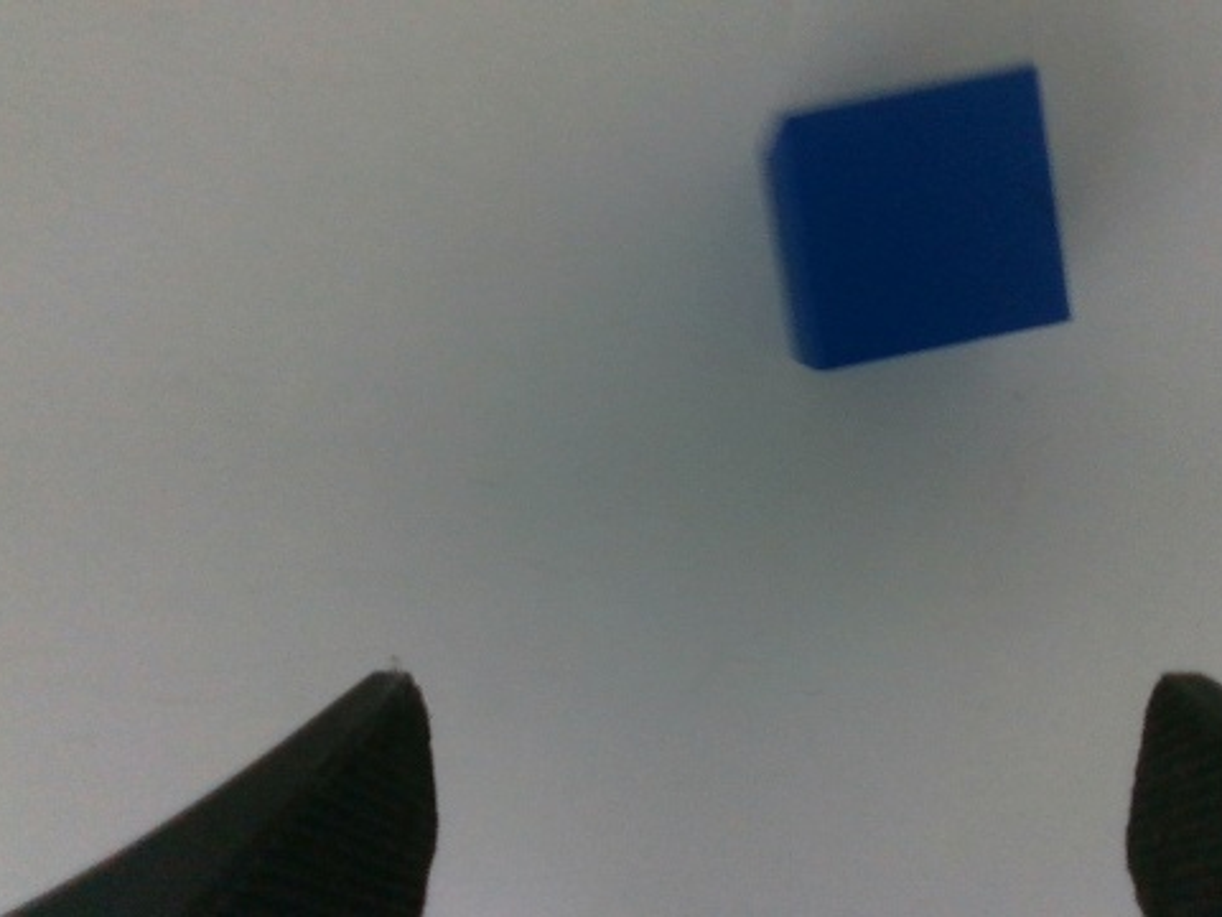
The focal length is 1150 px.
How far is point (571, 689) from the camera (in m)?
0.277
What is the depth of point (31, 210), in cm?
24.8
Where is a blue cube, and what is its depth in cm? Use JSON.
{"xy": [910, 174], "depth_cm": 20.0}
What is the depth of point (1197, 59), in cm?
25.7
